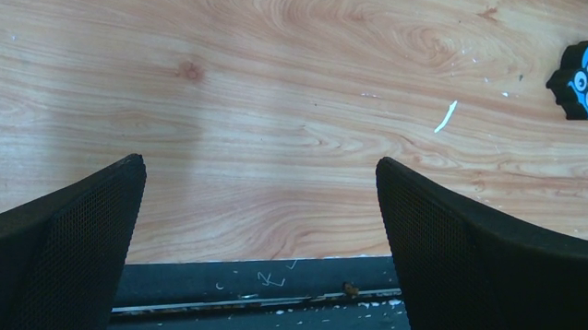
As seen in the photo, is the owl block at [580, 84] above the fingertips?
yes
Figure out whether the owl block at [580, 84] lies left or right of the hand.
right
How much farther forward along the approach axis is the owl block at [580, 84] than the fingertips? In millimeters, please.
around 172mm
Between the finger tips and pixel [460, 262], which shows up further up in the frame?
the finger tips
